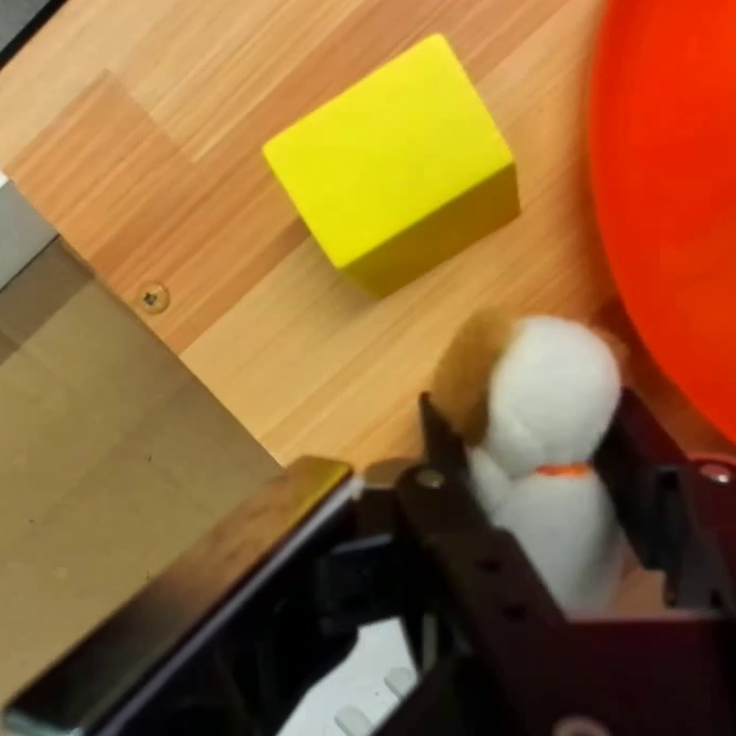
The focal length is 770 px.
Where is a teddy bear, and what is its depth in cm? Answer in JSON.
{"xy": [555, 389], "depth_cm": 14.4}
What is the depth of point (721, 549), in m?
0.097
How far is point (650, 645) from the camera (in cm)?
8.6
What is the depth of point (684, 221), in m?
0.181
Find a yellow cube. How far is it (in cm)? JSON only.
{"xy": [398, 166], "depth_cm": 14.6}
